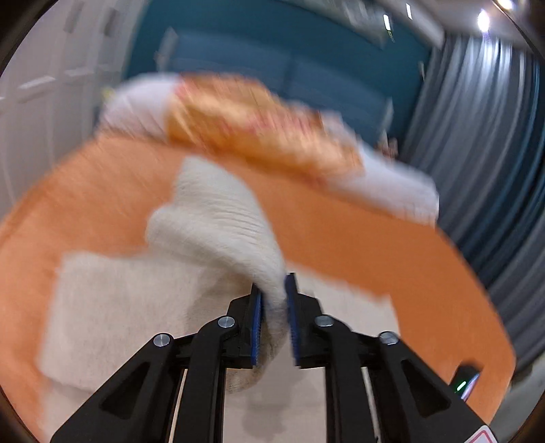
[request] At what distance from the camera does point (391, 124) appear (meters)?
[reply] around 1.596m
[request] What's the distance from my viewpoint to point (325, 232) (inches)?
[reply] around 19.0in
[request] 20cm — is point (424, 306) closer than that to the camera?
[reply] no
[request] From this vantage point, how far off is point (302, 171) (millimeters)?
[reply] around 719mm
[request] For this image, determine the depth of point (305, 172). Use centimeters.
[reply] around 72.0cm
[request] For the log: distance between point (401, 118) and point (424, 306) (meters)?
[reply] around 1.924m
